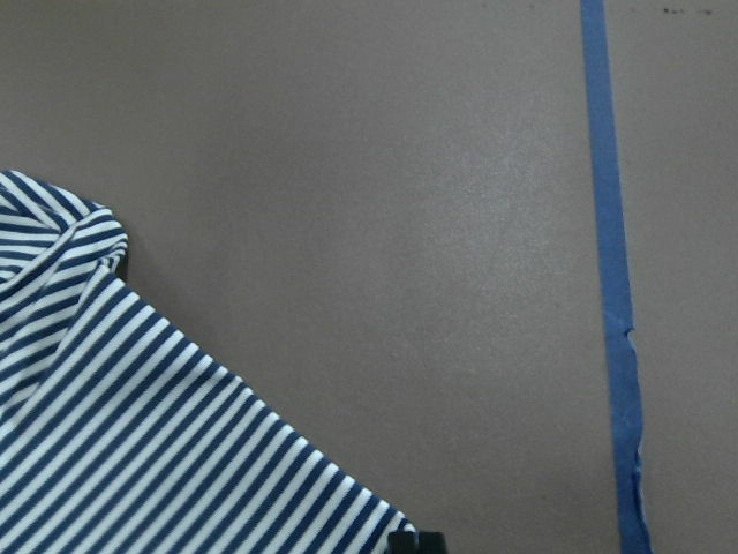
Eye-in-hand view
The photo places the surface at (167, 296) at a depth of 19.3 centimeters.
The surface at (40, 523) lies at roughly 16.1 centimeters from the camera.
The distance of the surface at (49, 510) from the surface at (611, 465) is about 17.4 centimeters.
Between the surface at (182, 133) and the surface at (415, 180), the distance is 9.9 centimeters.
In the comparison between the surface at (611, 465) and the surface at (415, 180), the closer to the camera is the surface at (611, 465).
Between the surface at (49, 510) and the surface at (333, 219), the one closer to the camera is the surface at (49, 510).
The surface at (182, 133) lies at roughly 22.1 centimeters from the camera.
